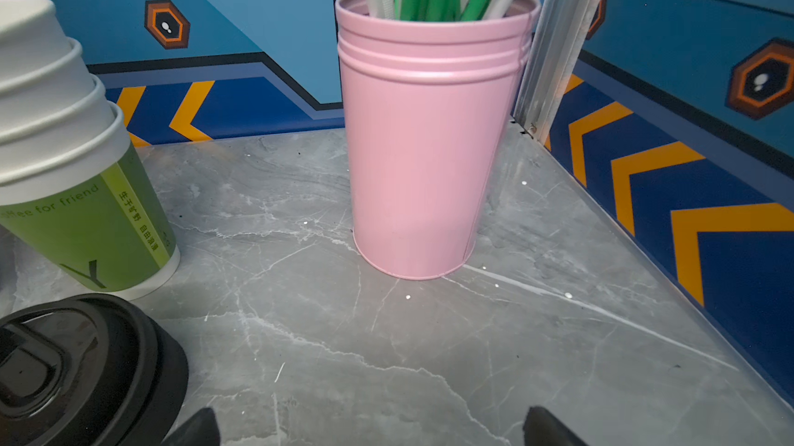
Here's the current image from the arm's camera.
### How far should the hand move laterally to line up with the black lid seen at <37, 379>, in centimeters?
Roughly 15.3cm to the left.

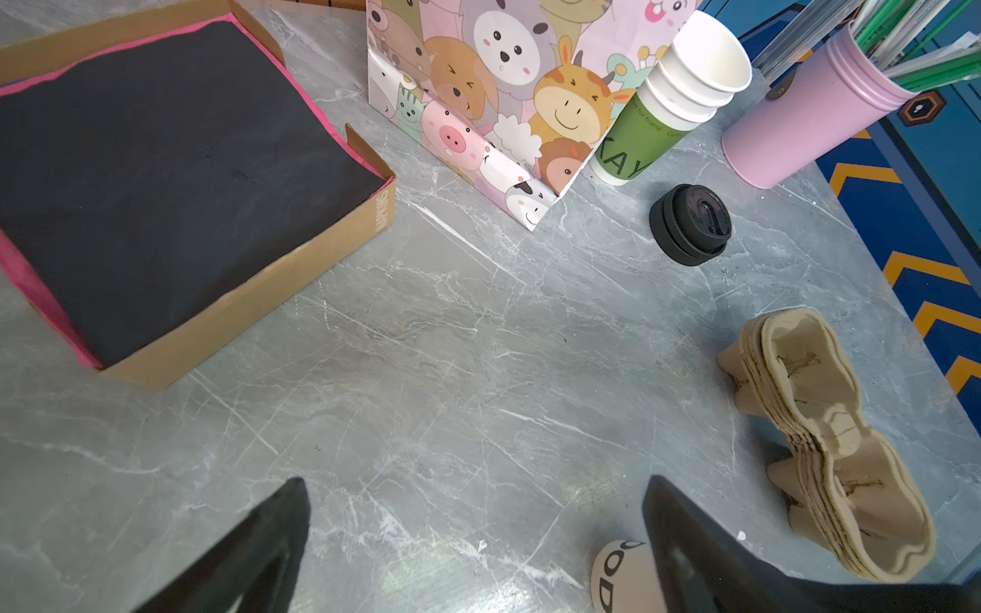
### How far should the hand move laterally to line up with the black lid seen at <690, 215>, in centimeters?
Roughly 23.2cm to the right.

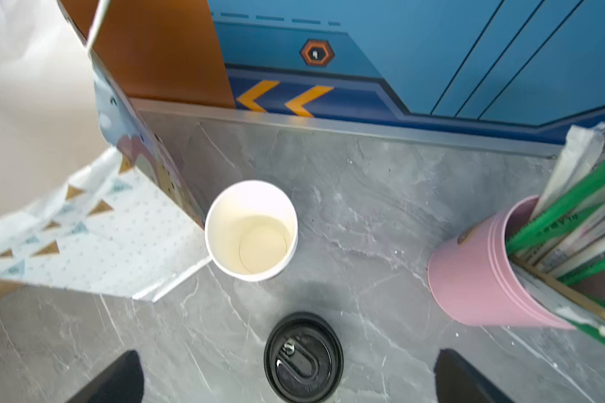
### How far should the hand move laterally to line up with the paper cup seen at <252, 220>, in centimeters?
Roughly 4.5cm to the left.

